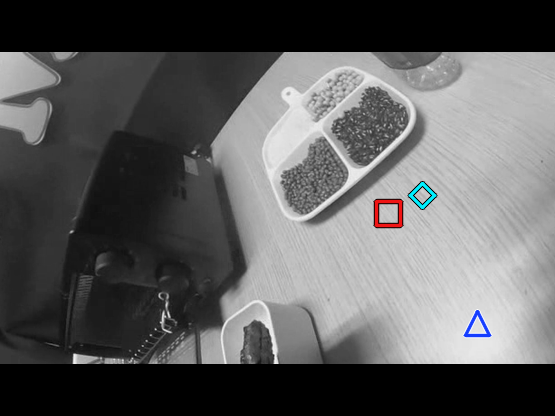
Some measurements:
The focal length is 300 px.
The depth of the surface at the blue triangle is 11.8 cm.
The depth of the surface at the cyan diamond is 17.8 cm.
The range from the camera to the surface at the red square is 19.6 cm.
